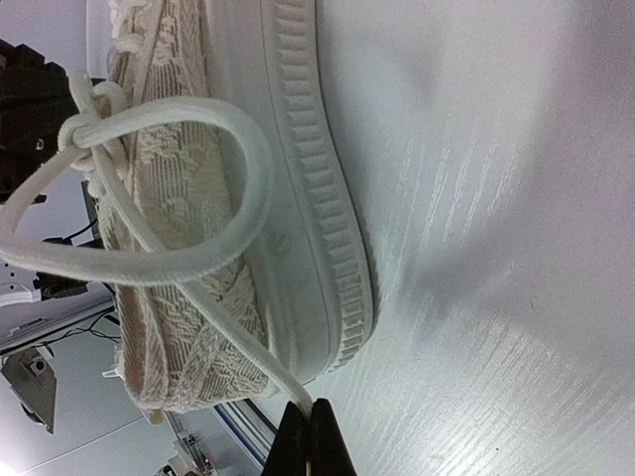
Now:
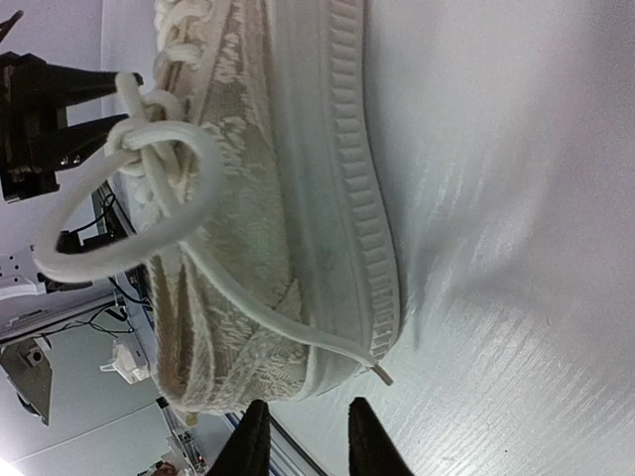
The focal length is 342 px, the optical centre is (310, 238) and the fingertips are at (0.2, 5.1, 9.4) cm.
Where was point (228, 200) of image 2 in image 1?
[166, 185]
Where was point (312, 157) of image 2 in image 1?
[258, 136]
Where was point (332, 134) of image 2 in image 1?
[282, 112]
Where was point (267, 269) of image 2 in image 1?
[211, 255]
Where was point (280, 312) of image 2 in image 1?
[228, 301]
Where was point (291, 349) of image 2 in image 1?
[246, 341]
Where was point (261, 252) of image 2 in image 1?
[204, 237]
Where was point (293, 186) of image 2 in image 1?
[237, 167]
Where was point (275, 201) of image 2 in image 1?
[217, 184]
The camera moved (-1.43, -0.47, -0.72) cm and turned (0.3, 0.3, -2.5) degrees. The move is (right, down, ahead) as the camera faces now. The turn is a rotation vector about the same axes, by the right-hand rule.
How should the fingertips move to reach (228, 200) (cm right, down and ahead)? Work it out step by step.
In image 1: (166, 185)
Lens distortion: too large to triangulate
Depth by eye ≈ 8.7 cm
Right of the camera = (x - centre x) · depth / focal length = (228 - 310) · 8.7 / 342 = -2.1 cm
Down from the camera = (y - centre y) · depth / focal length = (200 - 238) · 8.7 / 342 = -1.0 cm
From the fingertips = (right, down, depth) - fingertips = (-2.1, -1.0, 8.7) - (0.2, 5.1, 9.4) = (-2.3, -6.1, -0.7) cm
If I closed now, would that point be between the fingertips? no
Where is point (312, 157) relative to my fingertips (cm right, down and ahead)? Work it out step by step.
In image 1: (258, 136)
Lens distortion: small
Corrected for the turn = (258, 136) rotated by (-0.3, -0.3, 2.5) degrees = (261, 136)
Shift in x = 261 - 312 = -51 px
Pixels from centre = 261 - 310 = -49 px
Depth = (focal length · move right - pixels from centre · move ahead) / shift = (342 · (-1.43) - (-49) · (-0.72)) / (-51) = (-489.06 - 35.28) / (-51) = -524.34 / (-51) = 10.3 cm
Right of the camera = (x - centre x) · depth / focal length = (312 - 310) · 10.3 / 342 = 0.1 cm
Down from the camera = (y - centre y) · depth / focal length = (157 - 238) · 10.3 / 342 = -2.4 cm
From the fingertips = (right, down, depth) - fingertips = (0.1, -2.4, 10.3) - (0.2, 5.1, 9.4) = (-0.1, -7.5, 0.9) cm
If I closed now, would that point be between the fingertips? no
